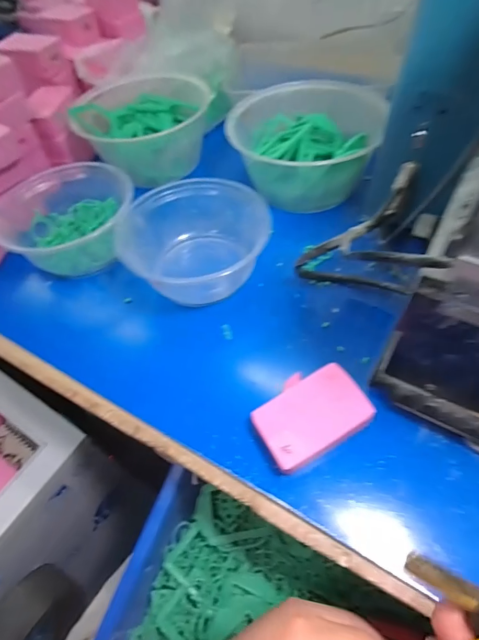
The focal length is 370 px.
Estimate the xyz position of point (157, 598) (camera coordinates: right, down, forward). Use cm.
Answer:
(-7.3, 24.6, 32.8)

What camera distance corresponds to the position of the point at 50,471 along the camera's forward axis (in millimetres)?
425

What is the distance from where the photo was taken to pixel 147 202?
1.169 ft

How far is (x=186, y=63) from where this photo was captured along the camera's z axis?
464mm

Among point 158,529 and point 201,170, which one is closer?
point 158,529

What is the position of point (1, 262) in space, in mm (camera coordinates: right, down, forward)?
(-257, -62, 400)

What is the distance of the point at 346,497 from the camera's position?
0.796 feet

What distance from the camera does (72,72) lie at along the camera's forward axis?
478mm

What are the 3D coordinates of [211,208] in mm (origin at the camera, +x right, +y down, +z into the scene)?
(-28, -112, 376)

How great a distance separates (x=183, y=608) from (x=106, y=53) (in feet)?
2.03

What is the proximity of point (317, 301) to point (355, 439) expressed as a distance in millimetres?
127

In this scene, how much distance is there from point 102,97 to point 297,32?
1.446 feet

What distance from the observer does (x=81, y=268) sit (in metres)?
0.38

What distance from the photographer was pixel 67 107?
0.44m

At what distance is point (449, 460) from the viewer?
0.820 feet

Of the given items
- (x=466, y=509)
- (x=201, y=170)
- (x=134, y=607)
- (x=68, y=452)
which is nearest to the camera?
(x=466, y=509)

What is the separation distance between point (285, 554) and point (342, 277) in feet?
0.85

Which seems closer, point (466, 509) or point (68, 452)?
point (466, 509)

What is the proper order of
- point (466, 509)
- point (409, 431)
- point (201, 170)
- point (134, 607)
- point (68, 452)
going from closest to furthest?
point (466, 509), point (409, 431), point (134, 607), point (68, 452), point (201, 170)

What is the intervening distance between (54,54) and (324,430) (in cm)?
52.9

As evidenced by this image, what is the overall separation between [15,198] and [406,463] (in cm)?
42.6

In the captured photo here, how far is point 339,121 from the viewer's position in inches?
18.94
